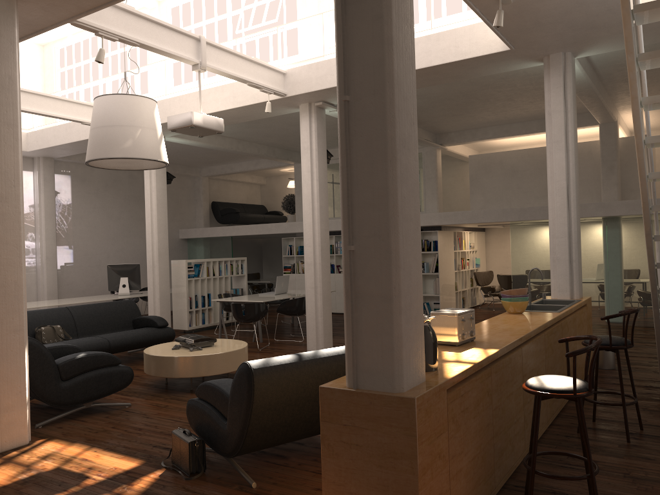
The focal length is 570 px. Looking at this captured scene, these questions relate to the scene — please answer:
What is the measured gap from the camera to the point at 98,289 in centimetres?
1836

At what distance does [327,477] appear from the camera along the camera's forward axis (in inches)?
146

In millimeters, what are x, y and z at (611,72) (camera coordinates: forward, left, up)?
(11132, -5479, 3408)

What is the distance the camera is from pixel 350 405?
11.8 ft

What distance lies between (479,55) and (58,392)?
7619 millimetres

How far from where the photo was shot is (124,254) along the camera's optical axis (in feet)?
63.1

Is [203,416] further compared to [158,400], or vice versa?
[158,400]

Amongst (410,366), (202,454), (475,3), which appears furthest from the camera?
(475,3)

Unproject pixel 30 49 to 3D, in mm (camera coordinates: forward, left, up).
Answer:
(16689, 8742, 5768)

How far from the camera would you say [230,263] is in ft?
53.3

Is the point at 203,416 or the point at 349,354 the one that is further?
the point at 203,416

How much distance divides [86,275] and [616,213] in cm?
1522

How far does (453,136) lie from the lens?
649 inches

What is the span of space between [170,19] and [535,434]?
43.9ft

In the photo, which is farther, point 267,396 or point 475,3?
point 475,3

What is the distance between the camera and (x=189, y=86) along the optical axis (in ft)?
45.1

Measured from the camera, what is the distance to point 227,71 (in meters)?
9.45

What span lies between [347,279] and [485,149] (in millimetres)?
17187

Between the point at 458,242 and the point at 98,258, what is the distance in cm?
1146

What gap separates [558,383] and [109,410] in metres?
5.86

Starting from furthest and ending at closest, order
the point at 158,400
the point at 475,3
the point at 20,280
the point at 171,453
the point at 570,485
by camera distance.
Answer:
the point at 158,400, the point at 475,3, the point at 20,280, the point at 171,453, the point at 570,485

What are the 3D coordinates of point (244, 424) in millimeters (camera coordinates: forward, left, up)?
(4847, 724, -1500)

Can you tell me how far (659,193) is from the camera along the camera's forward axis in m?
17.2
